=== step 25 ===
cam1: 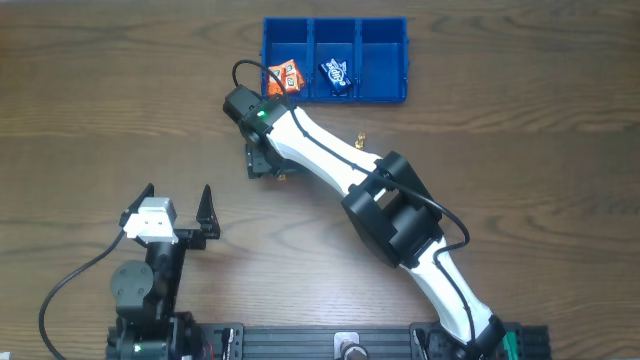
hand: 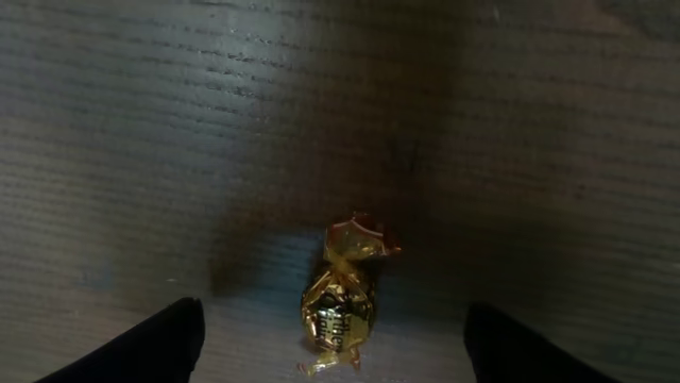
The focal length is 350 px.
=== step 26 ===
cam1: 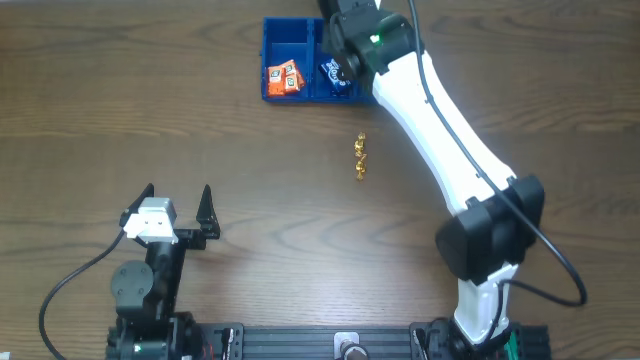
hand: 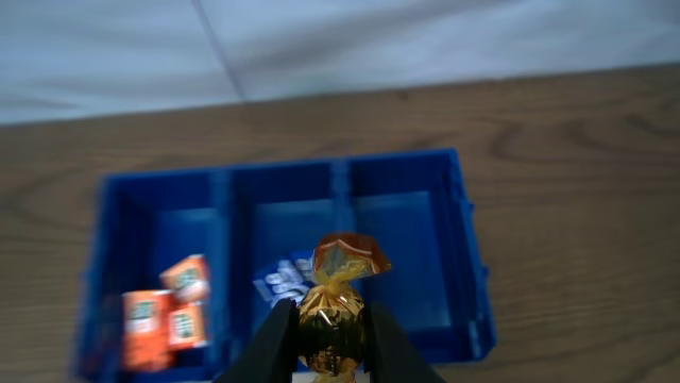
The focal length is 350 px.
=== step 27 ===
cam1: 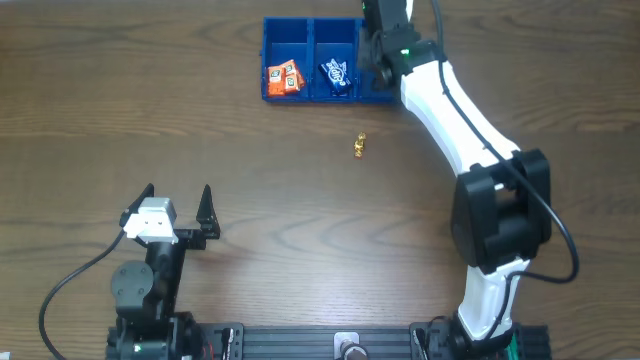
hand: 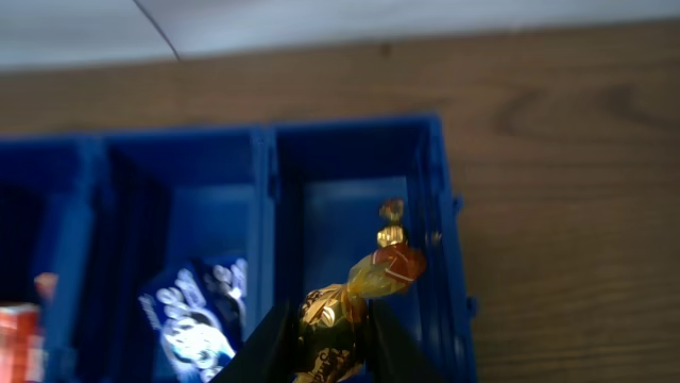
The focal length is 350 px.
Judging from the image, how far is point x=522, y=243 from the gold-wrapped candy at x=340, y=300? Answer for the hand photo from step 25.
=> Roughly 5.2cm.
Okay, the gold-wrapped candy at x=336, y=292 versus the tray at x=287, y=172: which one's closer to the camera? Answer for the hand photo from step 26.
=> The gold-wrapped candy.
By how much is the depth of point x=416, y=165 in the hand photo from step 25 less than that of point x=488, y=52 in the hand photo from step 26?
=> 28.6cm.
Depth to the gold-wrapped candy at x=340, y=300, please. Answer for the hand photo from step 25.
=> Roughly 9.2cm.
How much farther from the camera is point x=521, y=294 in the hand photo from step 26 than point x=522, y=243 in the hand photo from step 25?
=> 23.4cm.
